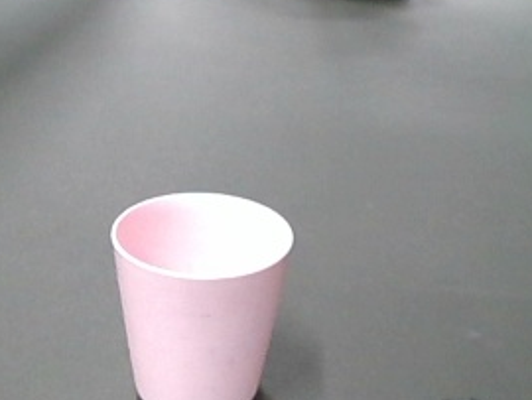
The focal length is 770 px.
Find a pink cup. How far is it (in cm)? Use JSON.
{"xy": [199, 257], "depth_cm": 35.8}
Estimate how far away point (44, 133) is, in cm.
63.5
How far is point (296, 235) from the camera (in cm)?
49.9
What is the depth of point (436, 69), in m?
0.910
